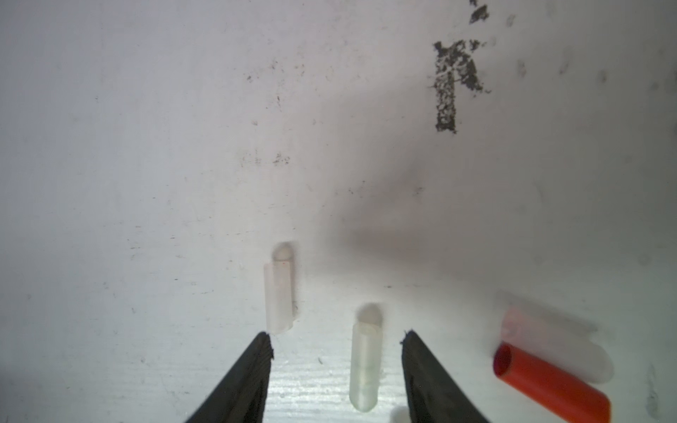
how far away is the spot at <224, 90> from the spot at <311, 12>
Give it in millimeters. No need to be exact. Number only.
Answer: 74
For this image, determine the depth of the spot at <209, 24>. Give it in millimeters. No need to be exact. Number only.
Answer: 166
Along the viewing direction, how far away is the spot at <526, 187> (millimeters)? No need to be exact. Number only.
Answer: 117
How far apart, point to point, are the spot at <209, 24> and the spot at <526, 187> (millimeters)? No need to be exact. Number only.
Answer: 219
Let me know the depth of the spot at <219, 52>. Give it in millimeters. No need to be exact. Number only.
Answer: 163
